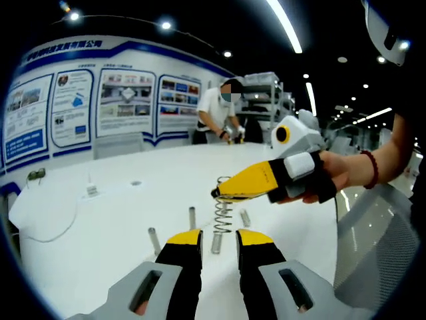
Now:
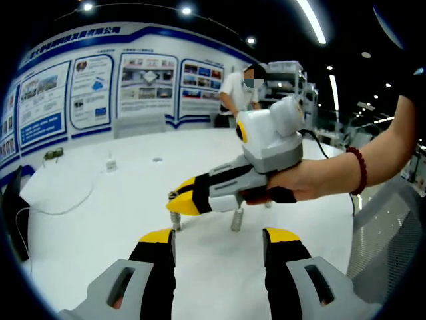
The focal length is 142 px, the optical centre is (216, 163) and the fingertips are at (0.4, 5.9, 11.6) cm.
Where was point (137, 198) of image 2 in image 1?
[119, 225]
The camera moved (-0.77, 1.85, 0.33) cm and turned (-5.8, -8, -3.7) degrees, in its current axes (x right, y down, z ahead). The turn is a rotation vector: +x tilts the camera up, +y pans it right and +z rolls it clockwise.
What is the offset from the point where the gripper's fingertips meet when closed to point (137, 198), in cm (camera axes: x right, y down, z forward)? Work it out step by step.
Same point in image 1: (119, 225)
Lens distortion: too large to triangulate
Estimated depth ≈ 26.8 cm
Right of the camera ≈ -17.2 cm
Down from the camera ≈ 7.6 cm
From the fingertips = (right, down, depth) − fingertips = (-17.2, 7.6, 26.8) − (0.4, 5.9, 11.6) = (-17.6, 1.7, 15.2) cm
Between the fingers? no
